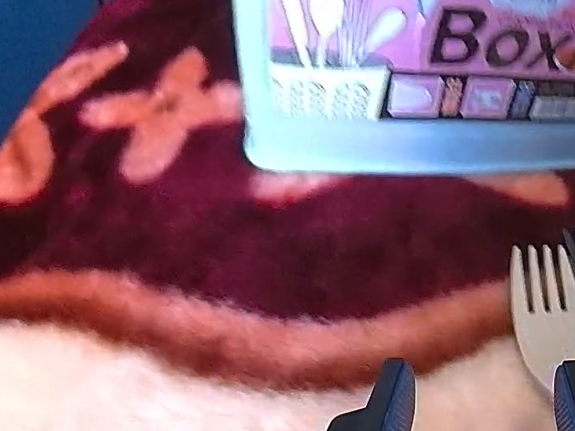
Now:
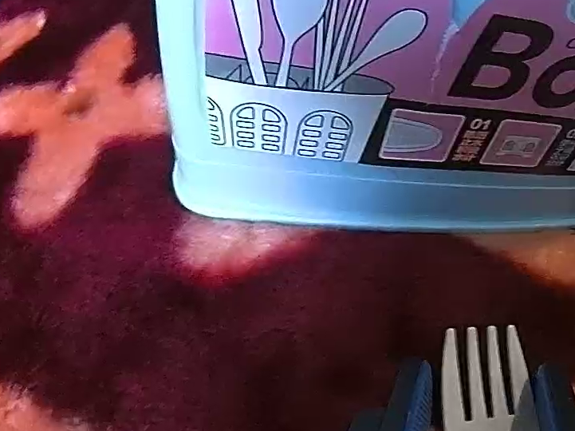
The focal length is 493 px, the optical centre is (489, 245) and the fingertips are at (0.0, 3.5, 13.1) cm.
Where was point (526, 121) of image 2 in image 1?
[487, 79]
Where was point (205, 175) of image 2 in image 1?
[271, 136]
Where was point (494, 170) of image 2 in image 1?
[473, 120]
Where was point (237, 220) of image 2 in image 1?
[294, 171]
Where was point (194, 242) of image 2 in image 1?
[264, 185]
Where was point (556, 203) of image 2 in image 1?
[529, 148]
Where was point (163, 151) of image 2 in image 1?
[237, 130]
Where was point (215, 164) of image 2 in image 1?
[278, 126]
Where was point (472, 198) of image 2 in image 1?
[463, 145]
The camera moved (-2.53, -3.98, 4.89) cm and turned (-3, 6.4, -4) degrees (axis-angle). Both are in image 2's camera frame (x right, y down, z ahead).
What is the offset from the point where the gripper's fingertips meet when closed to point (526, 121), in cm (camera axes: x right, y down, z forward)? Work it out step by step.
Same point in image 1: (487, 79)
Lens distortion: small
Without the rotation = (487, 79) rotated by (3, -6.4, 4) degrees = (444, 47)
Shift in x = 444 - 526 = -82 px
Pixels from centre = 444 - 489 = -45 px
Depth = (focal length · move right - pixels from centre · move ahead) / shift = (493 · (-2.53) - (-45) · 4.89) / (-82) = (-1247.29 - (-220.05)) / (-82) = -1027.24 / (-82) = 12.5 cm
Right of the camera = (x - centre x) · depth / focal length = (526 - 489) · 12.5 / 493 = 0.9 cm
Down from the camera = (y - centre y) · depth / focal length = (121 - 245) · 12.5 / 493 = -3.1 cm
Offset = (right, down, depth) - fingertips = (0.9, -3.1, 12.5) - (0.0, 3.5, 13.1) = (0.9, -6.6, -0.6) cm
Between the fingers? no
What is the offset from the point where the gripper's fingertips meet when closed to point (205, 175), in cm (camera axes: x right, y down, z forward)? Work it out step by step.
Same point in image 1: (271, 136)
Lens distortion: too large to triangulate
Depth by eye ≈ 12.0 cm
Right of the camera ≈ -7.9 cm
Down from the camera ≈ -1.9 cm
Offset = (right, down, depth) - fingertips = (-7.9, -1.9, 12.0) - (0.0, 3.5, 13.1) = (-7.9, -5.4, -1.1) cm
Between the fingers? no
